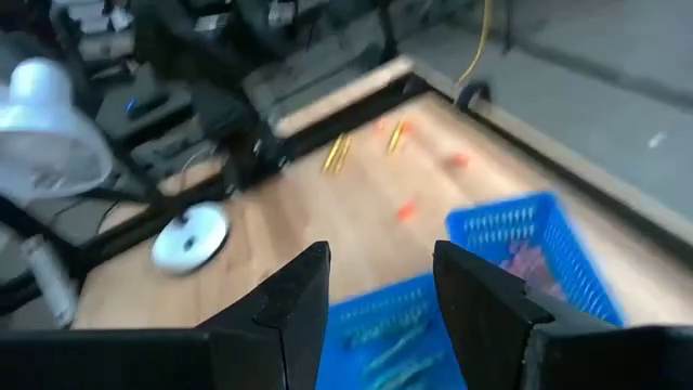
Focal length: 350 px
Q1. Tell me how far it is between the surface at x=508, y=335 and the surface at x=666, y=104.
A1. ~81.7 in

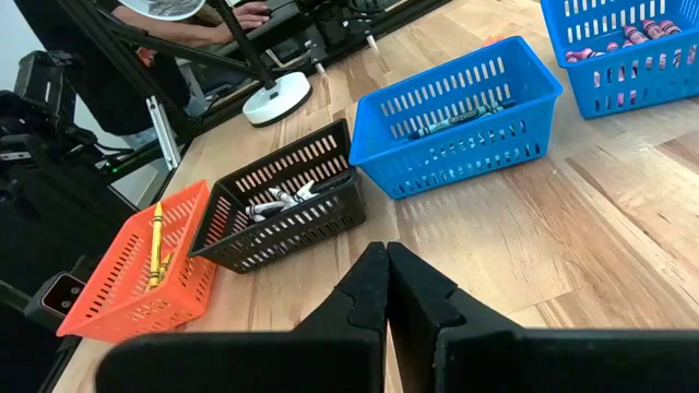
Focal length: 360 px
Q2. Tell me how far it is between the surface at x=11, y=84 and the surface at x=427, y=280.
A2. ~116.9 in

